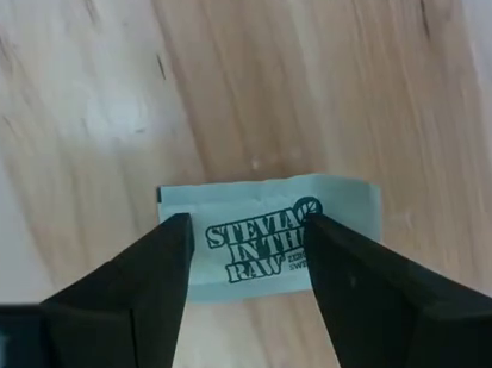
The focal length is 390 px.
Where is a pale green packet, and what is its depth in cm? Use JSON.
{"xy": [249, 261], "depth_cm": 10.1}
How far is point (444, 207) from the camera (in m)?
0.095
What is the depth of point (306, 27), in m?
0.086
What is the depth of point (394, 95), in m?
0.090
